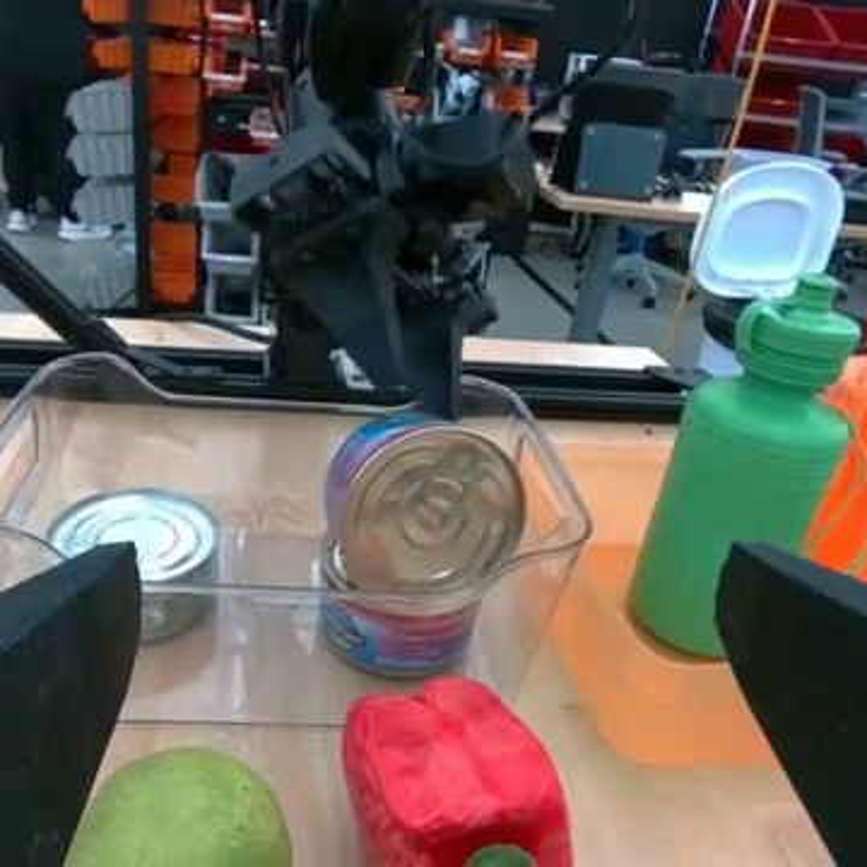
- axial distance tip to the blue-labelled tin can located at 422,511: 8 inches.
